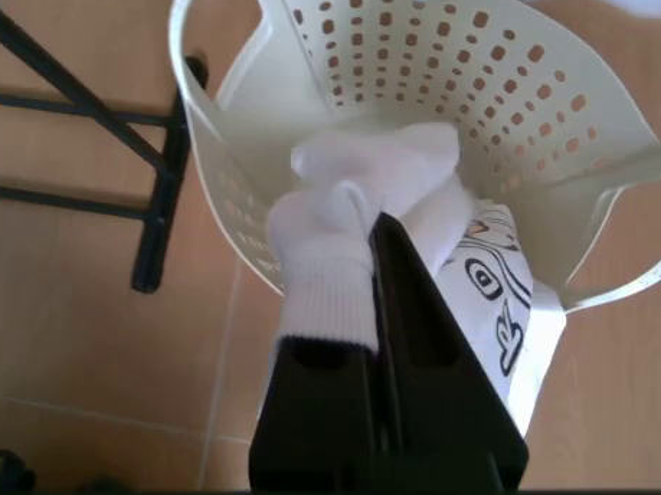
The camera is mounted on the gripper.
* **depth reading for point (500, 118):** 60 cm
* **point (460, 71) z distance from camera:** 58 cm
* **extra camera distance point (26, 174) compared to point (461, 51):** 22 cm
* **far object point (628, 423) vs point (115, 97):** Point (115, 97)
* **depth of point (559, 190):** 52 cm
